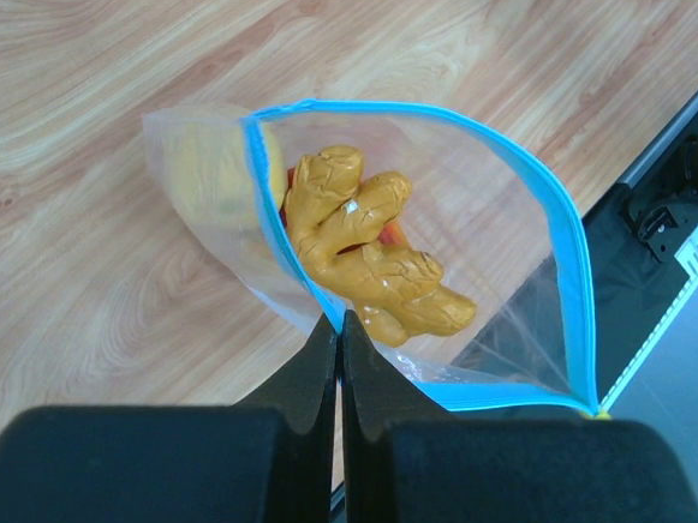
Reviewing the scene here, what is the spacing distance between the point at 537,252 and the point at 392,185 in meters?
0.223

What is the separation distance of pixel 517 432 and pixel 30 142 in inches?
11.99

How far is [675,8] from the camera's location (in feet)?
1.447

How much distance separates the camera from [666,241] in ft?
1.376

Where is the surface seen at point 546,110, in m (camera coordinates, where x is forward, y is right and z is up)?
(0.385, 0.162, 0.124)

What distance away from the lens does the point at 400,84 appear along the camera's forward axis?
338mm

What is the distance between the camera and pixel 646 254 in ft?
1.368

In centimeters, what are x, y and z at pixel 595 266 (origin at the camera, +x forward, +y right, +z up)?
(39.9, 21.0, -0.5)

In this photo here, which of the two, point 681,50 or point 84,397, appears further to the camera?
point 681,50

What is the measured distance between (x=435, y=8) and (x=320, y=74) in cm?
11.1

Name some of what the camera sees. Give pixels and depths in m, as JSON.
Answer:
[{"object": "fake food", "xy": [373, 277], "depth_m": 0.199}, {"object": "zip-top bag", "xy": [503, 252], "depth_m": 0.369}]

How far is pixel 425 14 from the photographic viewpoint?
34.6 cm

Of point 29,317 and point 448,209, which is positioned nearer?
point 29,317

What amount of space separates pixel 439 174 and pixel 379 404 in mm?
295

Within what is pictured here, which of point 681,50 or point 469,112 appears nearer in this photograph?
point 469,112

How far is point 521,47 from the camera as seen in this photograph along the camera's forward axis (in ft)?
1.237

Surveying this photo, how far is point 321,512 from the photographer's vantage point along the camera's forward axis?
0.210 ft

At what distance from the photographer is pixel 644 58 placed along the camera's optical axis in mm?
426
